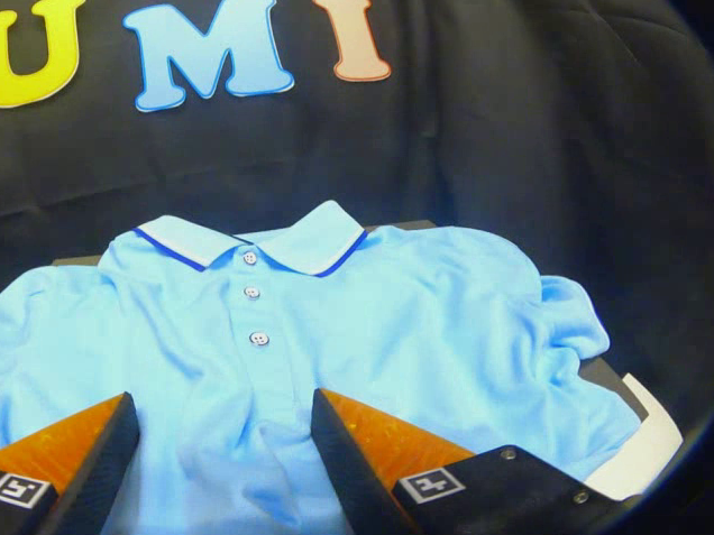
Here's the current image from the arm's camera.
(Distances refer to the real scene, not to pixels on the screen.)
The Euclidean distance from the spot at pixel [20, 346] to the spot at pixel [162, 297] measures 4 in.
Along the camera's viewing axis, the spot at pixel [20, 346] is 6 in out.
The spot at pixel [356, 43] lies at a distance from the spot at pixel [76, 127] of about 28 in.
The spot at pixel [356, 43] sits 30 in from the camera.
